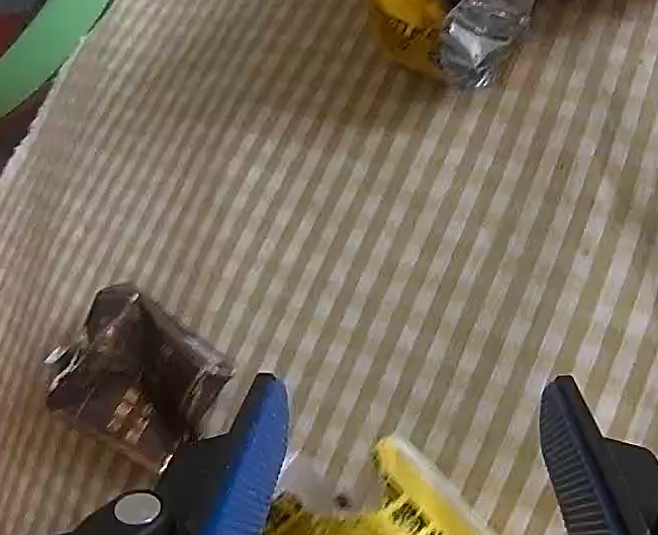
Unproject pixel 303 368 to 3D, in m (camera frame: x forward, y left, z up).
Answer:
(0.196, 0.008, -0.032)

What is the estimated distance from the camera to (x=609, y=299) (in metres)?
0.159

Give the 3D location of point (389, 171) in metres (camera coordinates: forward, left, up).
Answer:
(0.205, -0.020, 0.032)

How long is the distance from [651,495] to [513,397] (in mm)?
87

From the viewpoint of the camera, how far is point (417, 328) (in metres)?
0.183

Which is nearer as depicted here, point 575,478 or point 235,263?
point 575,478

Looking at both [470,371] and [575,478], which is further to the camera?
[470,371]

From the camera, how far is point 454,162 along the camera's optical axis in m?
0.195

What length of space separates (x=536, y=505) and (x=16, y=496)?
216 millimetres

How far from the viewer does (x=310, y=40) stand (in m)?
0.242

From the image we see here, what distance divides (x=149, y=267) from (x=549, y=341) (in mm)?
155

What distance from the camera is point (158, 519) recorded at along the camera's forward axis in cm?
7.8

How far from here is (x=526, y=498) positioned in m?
0.152

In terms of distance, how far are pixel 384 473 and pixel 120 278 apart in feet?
0.480

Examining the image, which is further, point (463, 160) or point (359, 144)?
point (359, 144)

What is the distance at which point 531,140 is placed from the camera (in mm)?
185

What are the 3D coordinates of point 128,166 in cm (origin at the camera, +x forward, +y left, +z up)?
(26.7, 9.1, 4.4)

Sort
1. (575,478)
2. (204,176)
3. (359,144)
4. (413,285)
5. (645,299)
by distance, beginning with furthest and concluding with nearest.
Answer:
(204,176)
(359,144)
(413,285)
(645,299)
(575,478)

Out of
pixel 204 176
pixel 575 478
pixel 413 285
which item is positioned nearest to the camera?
pixel 575 478

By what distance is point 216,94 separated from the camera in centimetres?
25.5

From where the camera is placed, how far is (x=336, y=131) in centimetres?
22.0

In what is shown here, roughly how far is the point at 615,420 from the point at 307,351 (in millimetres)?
96
